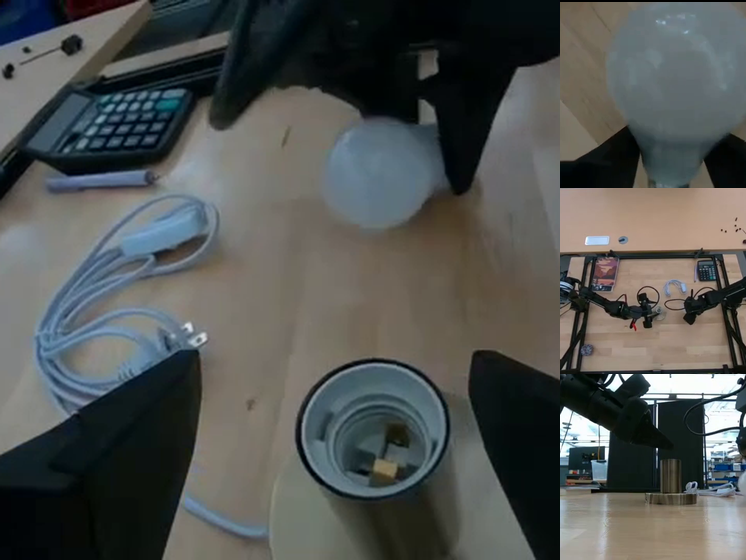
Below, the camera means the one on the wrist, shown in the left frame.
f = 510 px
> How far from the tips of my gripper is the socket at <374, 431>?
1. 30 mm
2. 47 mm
1. 30 mm
